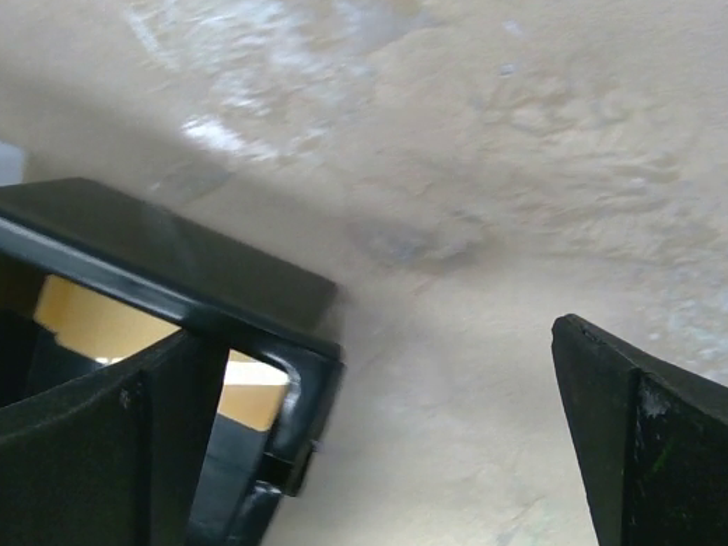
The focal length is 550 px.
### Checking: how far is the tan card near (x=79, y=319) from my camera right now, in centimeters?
~21.0 cm

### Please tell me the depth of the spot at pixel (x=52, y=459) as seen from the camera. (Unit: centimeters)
~7.6 cm

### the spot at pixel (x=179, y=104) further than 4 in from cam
yes

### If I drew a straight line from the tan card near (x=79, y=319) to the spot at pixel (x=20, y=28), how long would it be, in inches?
~4.1 in

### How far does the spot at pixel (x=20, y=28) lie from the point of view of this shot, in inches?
~7.5 in

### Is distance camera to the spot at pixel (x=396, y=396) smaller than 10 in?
yes

